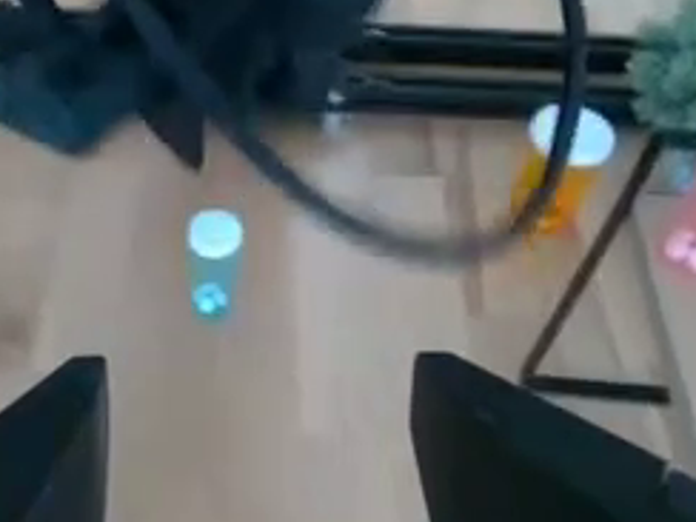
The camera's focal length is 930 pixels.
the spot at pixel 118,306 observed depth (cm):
50.3
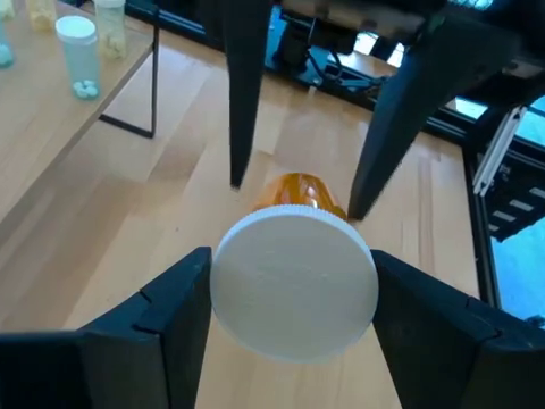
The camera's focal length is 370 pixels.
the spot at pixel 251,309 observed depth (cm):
10.0
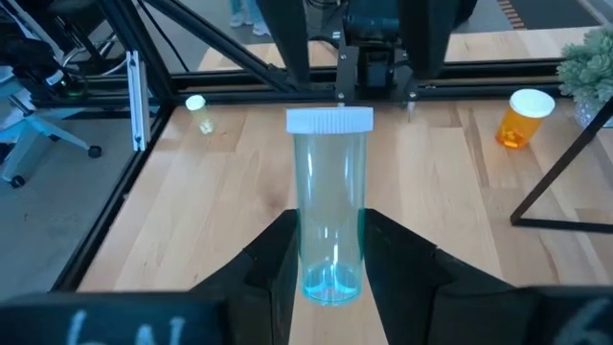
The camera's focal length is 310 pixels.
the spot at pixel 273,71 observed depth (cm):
49.0
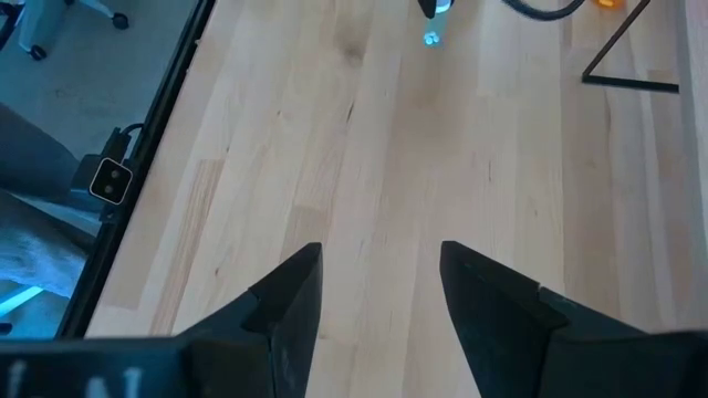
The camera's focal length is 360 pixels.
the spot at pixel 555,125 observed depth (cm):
39.5
